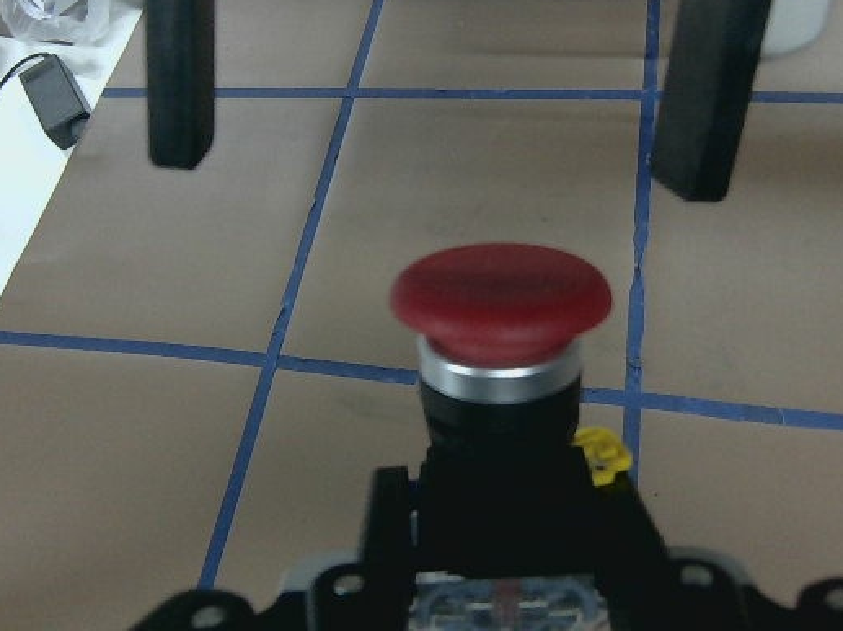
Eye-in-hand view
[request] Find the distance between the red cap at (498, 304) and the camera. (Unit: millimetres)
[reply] Estimated at 125 millimetres.
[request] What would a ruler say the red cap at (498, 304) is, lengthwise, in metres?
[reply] 0.037 metres end to end.
